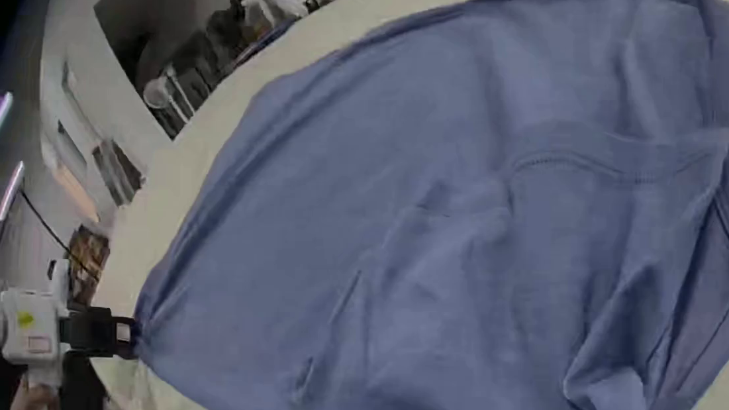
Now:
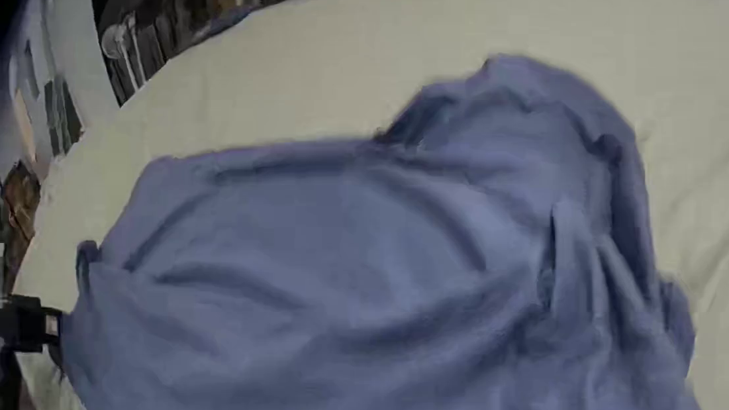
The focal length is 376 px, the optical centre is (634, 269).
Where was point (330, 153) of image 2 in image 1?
moved
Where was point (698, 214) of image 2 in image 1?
out of view
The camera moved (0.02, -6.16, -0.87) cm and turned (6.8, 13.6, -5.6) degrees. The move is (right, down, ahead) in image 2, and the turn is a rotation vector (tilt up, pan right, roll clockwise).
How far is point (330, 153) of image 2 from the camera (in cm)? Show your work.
In image 1: it moved, so can't triangulate
Estimated depth ≈ 22.9 cm
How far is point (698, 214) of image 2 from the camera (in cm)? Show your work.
In image 1: out of view, so can't triangulate
Estimated depth ≈ 25.9 cm
